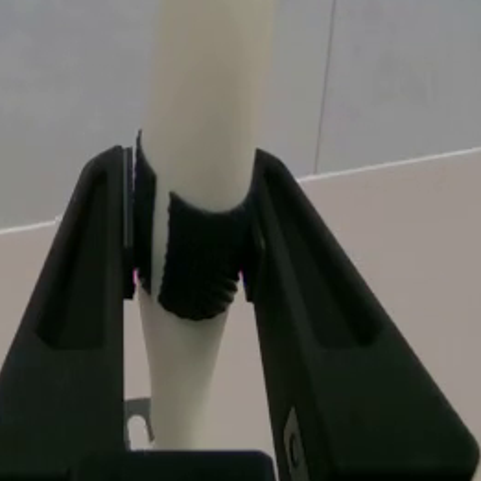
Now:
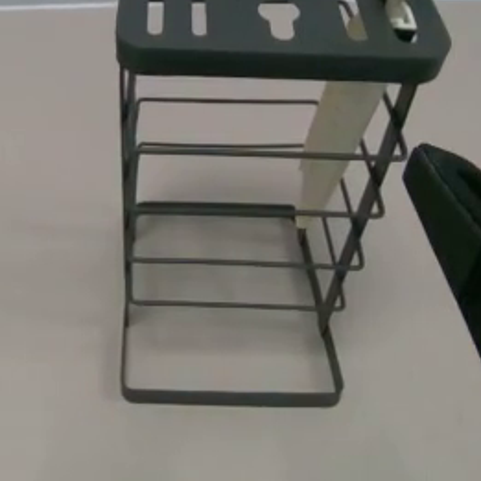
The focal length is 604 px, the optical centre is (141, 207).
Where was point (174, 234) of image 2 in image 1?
out of view
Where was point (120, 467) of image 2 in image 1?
out of view
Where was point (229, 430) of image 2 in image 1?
out of view
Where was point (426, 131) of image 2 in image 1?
hidden
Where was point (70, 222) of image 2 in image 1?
out of view
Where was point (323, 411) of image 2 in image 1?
out of view
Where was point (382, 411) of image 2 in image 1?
out of view
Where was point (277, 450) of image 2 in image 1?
out of view
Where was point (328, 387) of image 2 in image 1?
out of view
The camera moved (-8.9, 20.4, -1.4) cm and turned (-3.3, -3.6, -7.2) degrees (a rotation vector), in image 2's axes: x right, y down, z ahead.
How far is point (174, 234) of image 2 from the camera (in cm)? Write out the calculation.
In image 1: out of view, so can't triangulate
Estimated depth ~ 40.1 cm
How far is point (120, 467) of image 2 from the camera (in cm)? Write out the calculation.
In image 1: out of view, so can't triangulate
Estimated depth ~ 28.9 cm
